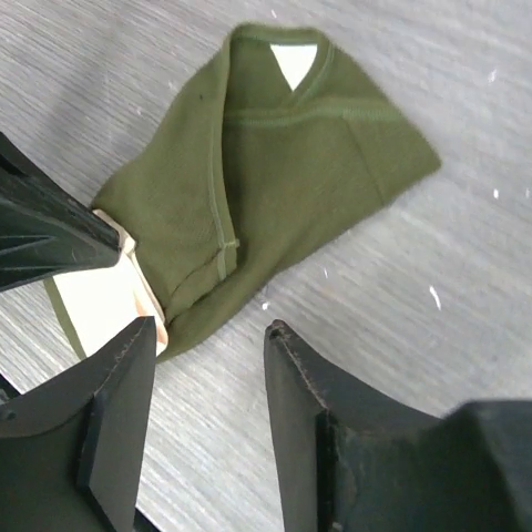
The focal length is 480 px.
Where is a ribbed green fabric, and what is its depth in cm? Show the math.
Pixel: (272, 161)
Opposite edges: (138, 244), (367, 75)
Apparent span = √((367 − 138)² + (244 − 75)²) = 285 px
Real span ≈ 13.3 cm
Depth = focal length × real span ÷ apparent span = 480 × 13.3 ÷ 285 = 22.4 cm
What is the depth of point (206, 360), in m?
0.243
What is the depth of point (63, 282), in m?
0.268
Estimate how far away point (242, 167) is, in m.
0.231
